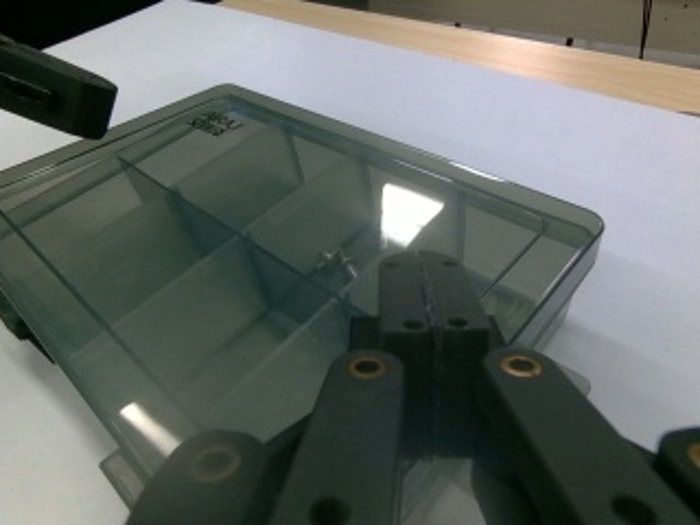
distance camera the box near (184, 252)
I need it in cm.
About 21.0 cm.
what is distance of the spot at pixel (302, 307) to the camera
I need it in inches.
About 6.9 in.
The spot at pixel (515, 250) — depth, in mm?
About 154 mm.
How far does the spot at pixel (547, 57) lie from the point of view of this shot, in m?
About 0.362 m.
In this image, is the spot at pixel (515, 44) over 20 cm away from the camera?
Yes.
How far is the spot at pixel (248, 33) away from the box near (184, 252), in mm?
About 297 mm.
